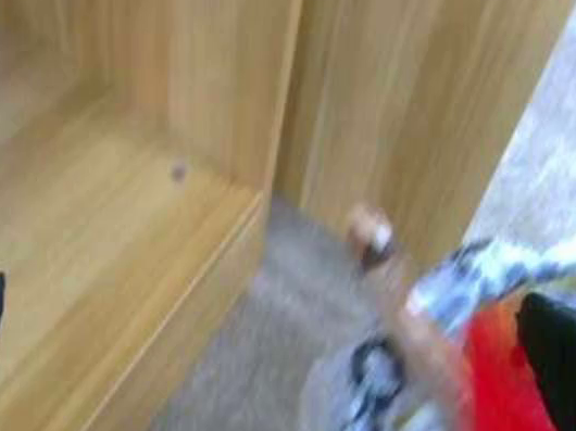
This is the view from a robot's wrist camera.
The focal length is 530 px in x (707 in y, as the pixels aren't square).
Looking at the point at (72, 305) and the point at (475, 146), what sits nearer the lens is the point at (72, 305).
Of the point at (205, 306) and the point at (50, 55), the one sitting further away is the point at (50, 55).
For the point at (17, 271) versus the point at (254, 329), closer to the camera is the point at (17, 271).
The camera's distance to the point at (174, 420) comes out to 43.4 cm.
The point at (205, 306) and the point at (254, 329) sit about 7.3 cm from each other.
